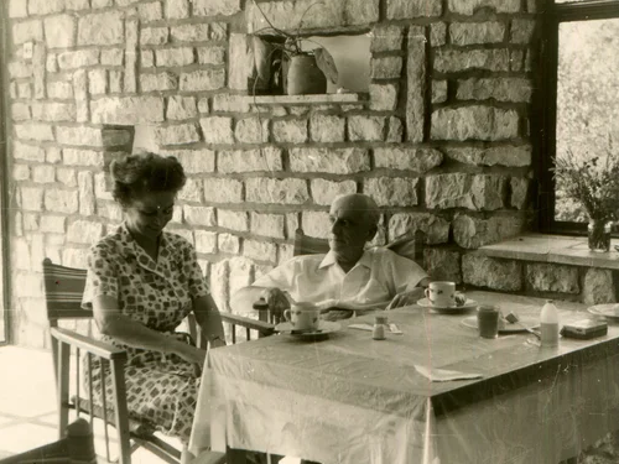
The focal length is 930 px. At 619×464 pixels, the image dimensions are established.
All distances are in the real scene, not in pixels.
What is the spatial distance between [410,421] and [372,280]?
156cm

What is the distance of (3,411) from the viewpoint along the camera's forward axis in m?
4.58

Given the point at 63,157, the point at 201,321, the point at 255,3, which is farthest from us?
the point at 63,157

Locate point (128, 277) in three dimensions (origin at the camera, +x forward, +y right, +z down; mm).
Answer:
(3233, -631, 159)

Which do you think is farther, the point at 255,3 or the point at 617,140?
the point at 255,3

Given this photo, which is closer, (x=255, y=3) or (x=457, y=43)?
(x=457, y=43)

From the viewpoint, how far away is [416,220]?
4.02 meters

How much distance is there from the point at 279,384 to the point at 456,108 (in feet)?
6.05

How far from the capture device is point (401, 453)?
219 centimetres

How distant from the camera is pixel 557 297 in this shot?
3.71 m

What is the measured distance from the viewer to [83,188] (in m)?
5.53

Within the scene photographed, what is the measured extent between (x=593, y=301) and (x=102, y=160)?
302 cm

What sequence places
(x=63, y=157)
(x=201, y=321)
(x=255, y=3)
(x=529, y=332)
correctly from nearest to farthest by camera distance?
(x=529, y=332)
(x=201, y=321)
(x=255, y=3)
(x=63, y=157)

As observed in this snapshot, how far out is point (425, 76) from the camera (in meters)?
3.93

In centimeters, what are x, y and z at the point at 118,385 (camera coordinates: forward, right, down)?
(285, -59, 47)

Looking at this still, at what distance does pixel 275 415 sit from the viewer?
2.43 metres

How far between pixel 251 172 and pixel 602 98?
68.5 inches

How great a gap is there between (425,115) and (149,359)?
1.58 meters

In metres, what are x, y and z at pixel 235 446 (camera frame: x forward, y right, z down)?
(2.51, -0.20, 0.58)

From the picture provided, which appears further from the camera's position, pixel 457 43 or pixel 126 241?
pixel 457 43

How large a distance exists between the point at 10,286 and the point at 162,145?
5.62 feet

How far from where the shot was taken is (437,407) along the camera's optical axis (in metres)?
2.14

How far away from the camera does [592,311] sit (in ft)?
9.73
